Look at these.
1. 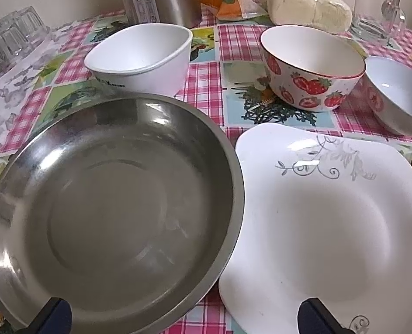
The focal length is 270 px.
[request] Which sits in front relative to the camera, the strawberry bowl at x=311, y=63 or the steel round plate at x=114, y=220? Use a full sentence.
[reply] Between the strawberry bowl at x=311, y=63 and the steel round plate at x=114, y=220, the lens is nearest to the steel round plate.
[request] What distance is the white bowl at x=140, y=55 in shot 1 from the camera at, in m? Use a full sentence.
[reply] Looking through the camera, the white bowl at x=140, y=55 in shot 1 is about 0.319 m away.
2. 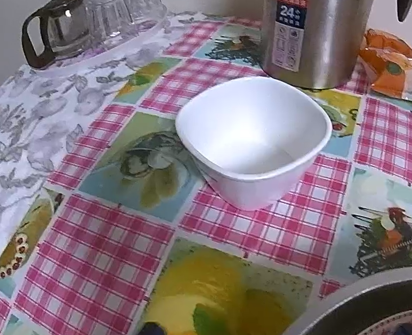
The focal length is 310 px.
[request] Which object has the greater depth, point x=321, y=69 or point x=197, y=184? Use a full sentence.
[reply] Between point x=197, y=184 and point x=321, y=69, the one that lies farther from the camera is point x=321, y=69.
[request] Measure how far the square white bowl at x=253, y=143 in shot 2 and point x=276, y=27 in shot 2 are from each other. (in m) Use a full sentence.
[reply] The direct distance between the square white bowl at x=253, y=143 in shot 2 and point x=276, y=27 in shot 2 works out to 0.147 m.
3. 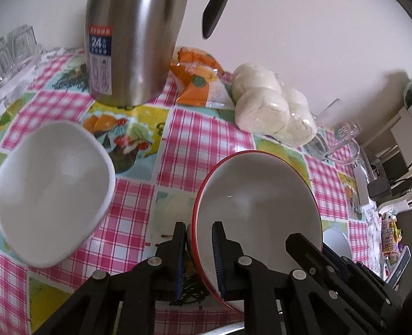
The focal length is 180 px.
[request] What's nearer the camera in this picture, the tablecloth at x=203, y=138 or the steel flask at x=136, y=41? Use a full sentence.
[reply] Of the two, the tablecloth at x=203, y=138 and the steel flask at x=136, y=41, the one nearest the camera is the steel flask.
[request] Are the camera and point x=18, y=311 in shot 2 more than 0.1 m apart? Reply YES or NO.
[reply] YES
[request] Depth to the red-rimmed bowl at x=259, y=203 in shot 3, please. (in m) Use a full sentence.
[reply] The red-rimmed bowl at x=259, y=203 in shot 3 has a depth from the camera of 0.160 m.
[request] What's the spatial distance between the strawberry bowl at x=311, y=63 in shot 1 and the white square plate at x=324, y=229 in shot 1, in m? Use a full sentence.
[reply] Going straight from the strawberry bowl at x=311, y=63 in shot 1 to the white square plate at x=324, y=229 in shot 1 covers 0.215 m.
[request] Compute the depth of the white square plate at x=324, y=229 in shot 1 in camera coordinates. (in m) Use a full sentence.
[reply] The white square plate at x=324, y=229 in shot 1 has a depth from the camera of 0.191 m.
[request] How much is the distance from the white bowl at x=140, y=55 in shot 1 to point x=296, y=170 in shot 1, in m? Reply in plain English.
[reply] Straight-line distance, the white bowl at x=140, y=55 in shot 1 to point x=296, y=170 in shot 1: 0.237 m.
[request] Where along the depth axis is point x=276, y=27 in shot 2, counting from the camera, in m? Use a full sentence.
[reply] The photo places point x=276, y=27 in shot 2 at a depth of 0.327 m.
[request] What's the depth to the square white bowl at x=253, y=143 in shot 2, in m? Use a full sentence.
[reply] The range from the camera to the square white bowl at x=253, y=143 in shot 2 is 0.298 m.
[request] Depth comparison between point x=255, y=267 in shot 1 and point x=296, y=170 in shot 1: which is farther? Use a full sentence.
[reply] Of point x=255, y=267 in shot 1 and point x=296, y=170 in shot 1, the more distant from the viewpoint is point x=296, y=170 in shot 1.
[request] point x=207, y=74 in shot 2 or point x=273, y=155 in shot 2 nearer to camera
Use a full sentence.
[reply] From the camera's viewpoint, the closer of point x=207, y=74 in shot 2 and point x=273, y=155 in shot 2 is point x=273, y=155 in shot 2.
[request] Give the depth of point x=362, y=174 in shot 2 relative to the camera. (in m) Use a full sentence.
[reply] The distance from the camera to point x=362, y=174 in shot 2 comes out to 0.265 m.
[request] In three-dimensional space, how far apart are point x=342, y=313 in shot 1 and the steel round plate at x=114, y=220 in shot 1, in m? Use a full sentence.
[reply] The actual distance between point x=342, y=313 in shot 1 and the steel round plate at x=114, y=220 in shot 1 is close to 0.193 m.
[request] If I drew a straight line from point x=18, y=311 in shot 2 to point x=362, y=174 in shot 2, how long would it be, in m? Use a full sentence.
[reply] Point x=18, y=311 in shot 2 and point x=362, y=174 in shot 2 sit about 0.345 m from each other.
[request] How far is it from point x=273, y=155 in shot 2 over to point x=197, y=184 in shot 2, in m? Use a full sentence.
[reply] As the crow flies, point x=273, y=155 in shot 2 to point x=197, y=184 in shot 2 is 0.076 m.
